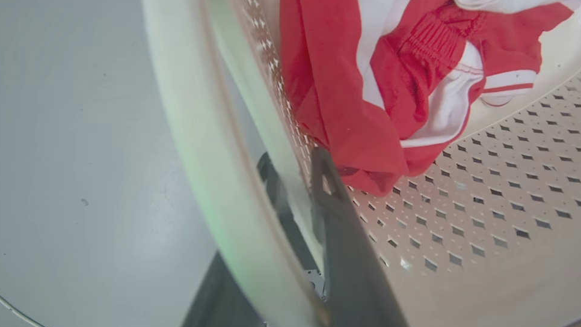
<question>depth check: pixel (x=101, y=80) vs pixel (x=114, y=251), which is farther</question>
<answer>pixel (x=114, y=251)</answer>
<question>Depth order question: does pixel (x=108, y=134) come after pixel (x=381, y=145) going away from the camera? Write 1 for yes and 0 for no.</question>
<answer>1</answer>
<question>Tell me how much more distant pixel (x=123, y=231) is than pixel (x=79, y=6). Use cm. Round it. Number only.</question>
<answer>13</answer>
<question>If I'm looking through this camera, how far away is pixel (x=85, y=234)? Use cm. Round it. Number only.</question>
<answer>54</answer>
